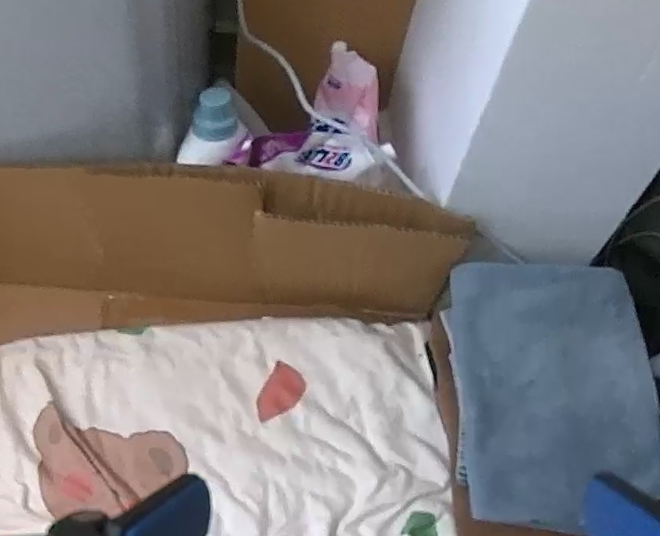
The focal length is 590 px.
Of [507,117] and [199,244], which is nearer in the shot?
[507,117]

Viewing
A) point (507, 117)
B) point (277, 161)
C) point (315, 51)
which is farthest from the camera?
point (315, 51)

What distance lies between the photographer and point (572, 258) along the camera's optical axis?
0.678 meters

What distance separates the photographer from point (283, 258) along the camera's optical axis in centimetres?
67.3

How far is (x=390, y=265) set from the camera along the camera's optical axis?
66.4 cm

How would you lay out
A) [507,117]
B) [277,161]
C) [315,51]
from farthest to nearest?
[315,51] > [277,161] > [507,117]

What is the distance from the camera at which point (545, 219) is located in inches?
24.78

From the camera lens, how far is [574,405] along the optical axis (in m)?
0.553

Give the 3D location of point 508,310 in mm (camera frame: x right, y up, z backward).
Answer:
(187, -43, -598)

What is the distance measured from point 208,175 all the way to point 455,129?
258 mm

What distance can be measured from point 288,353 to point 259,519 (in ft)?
0.668

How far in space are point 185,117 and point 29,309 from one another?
0.331 m

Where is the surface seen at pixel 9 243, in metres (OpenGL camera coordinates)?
(-0.418, 0.046, -0.686)

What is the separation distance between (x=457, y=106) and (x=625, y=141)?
0.175 metres

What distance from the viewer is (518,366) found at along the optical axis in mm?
569

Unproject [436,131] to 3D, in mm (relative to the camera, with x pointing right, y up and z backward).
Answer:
(116, 156, -642)

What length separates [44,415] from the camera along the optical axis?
2.024ft

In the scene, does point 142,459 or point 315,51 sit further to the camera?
point 315,51

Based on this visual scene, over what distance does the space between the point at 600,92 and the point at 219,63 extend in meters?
0.535

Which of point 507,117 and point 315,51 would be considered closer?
point 507,117

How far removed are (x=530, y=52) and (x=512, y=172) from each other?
14.9 centimetres

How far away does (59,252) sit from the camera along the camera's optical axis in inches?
27.48

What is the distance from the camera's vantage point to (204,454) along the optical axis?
0.614 metres
